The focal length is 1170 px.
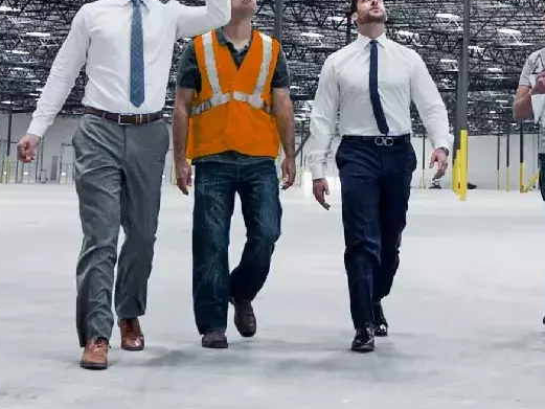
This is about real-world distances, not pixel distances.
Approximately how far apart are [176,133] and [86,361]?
125 centimetres

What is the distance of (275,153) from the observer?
18.7 feet

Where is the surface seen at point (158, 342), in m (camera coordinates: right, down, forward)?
(-0.54, 0.66, 5.76)

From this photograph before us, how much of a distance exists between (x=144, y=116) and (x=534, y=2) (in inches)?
1576

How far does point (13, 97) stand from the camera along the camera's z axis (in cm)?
7984

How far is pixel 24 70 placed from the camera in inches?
2721

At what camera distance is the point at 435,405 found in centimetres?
420

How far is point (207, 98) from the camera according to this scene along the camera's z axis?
5.59 m

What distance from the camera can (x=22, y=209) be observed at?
2200 cm

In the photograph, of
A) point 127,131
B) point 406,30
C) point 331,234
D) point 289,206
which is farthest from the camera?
point 406,30

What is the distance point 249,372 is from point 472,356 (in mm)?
1089

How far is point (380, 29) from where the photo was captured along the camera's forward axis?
5788mm

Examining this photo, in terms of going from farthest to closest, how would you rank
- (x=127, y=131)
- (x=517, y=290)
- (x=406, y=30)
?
1. (x=406, y=30)
2. (x=517, y=290)
3. (x=127, y=131)

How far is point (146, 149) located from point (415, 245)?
26.9ft

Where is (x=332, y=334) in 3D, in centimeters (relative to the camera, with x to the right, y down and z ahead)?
(31, 66, 601)

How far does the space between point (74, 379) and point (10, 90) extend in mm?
74778

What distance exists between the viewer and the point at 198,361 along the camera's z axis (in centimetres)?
517

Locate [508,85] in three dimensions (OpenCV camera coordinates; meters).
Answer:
(13.13, -6.62, 64.15)

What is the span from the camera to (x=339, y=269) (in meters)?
9.80

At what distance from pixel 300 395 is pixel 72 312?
2.69 m

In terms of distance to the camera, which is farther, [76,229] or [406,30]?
[406,30]

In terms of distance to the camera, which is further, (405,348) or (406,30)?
(406,30)

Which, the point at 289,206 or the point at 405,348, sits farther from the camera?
the point at 289,206
